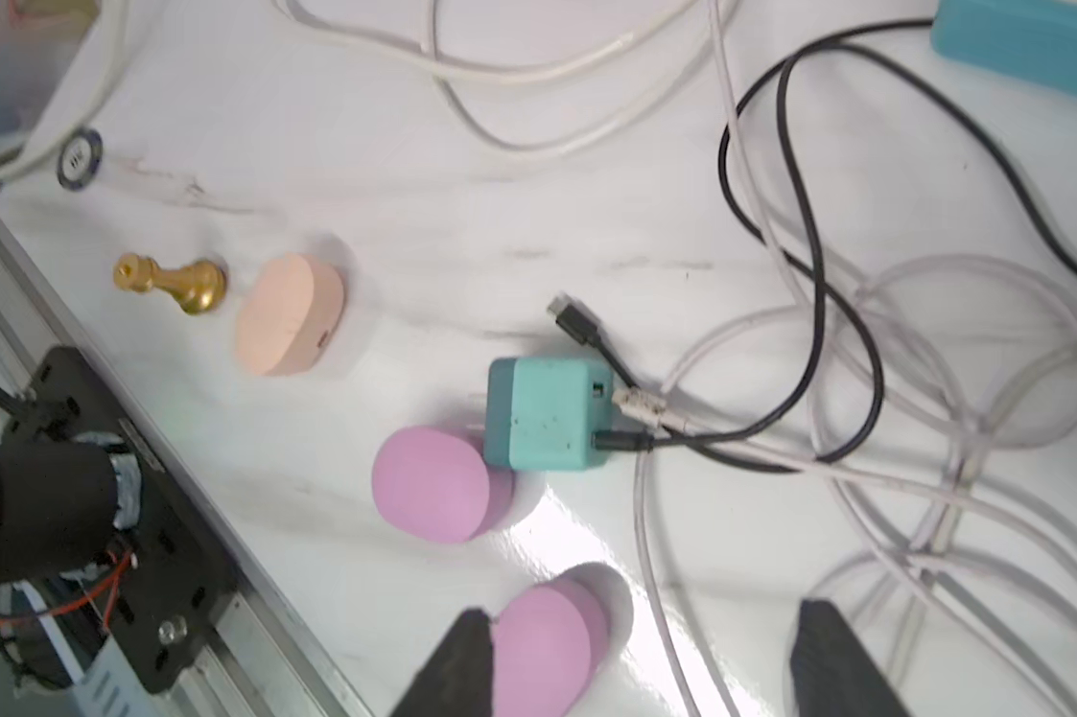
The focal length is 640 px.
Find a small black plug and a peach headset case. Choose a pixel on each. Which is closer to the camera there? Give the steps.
Small black plug: at (575, 321), depth ≈ 27.5 cm
Peach headset case: at (287, 315), depth ≈ 30.9 cm
Compare the depths: 27.5 < 30.9
Closer: small black plug
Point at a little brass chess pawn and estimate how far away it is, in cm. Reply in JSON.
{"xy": [176, 281], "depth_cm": 34.2}
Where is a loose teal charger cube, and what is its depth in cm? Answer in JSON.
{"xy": [546, 415], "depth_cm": 25.1}
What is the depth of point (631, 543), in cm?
25.8
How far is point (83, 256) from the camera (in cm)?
40.3
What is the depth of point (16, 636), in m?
0.36
